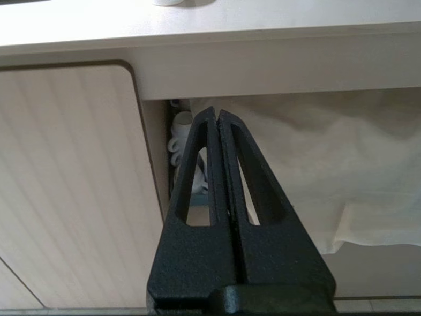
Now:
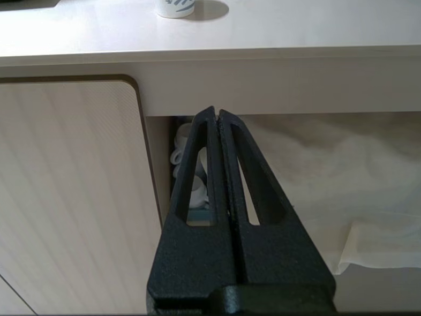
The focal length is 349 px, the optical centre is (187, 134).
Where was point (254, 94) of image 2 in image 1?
[243, 75]
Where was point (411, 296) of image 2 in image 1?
[404, 275]
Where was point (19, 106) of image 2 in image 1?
[21, 93]
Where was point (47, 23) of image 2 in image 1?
[46, 14]
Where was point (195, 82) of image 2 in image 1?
[187, 65]
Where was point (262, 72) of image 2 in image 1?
[250, 53]
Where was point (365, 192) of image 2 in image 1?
[356, 172]
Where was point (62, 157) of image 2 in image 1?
[64, 142]
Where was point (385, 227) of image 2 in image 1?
[377, 206]
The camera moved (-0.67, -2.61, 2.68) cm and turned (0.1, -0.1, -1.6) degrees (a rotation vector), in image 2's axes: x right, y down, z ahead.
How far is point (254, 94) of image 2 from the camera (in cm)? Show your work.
In image 1: (243, 75)
Lens distortion: small
Corrected for the turn = (243, 75) rotated by (-0.1, 0.1, 1.6) degrees = (245, 77)
Disparity in y = 77 - 94 = -17 px
Pixels from centre = 77 - 134 = -57 px
Depth = (focal length * move down - pixels from centre * move ahead) / disparity = (349 * (-2.61) - (-57) * 2.68) / (-17) = (-910.89 - (-152.76)) / (-17) = -758.13 / (-17) = 44.6 cm
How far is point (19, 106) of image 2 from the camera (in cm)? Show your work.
In image 1: (21, 93)
Lens distortion: small
Corrected for the turn = (21, 93) rotated by (-0.1, 0.1, 1.6) degrees = (23, 89)
Disparity in y = 89 - 106 = -17 px
Pixels from centre = 89 - 134 = -45 px
Depth = (focal length * move down - pixels from centre * move ahead) / disparity = (349 * (-2.61) - (-45) * 2.68) / (-17) = (-910.89 - (-120.6)) / (-17) = -790.29 / (-17) = 46.5 cm
